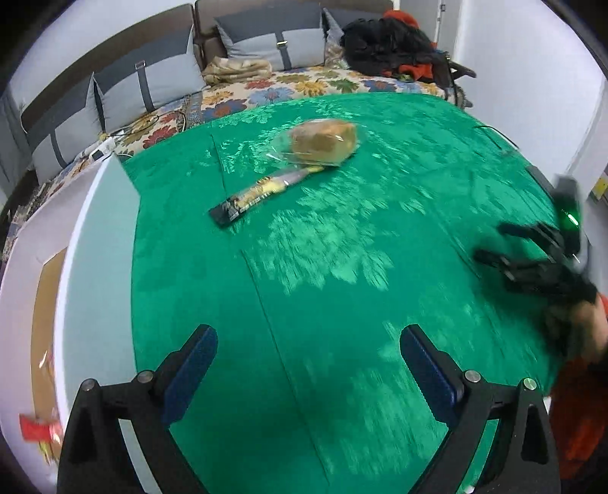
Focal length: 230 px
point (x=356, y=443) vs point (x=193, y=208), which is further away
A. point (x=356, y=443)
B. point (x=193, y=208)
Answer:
B.
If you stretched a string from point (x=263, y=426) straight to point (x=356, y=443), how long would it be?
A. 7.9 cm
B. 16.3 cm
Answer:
A.
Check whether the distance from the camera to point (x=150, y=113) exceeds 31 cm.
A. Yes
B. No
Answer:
A.
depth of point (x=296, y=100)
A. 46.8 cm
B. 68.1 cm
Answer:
A.
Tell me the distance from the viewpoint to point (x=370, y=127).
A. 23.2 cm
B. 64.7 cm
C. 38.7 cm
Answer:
C.
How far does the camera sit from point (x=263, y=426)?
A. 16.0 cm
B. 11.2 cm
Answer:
A.
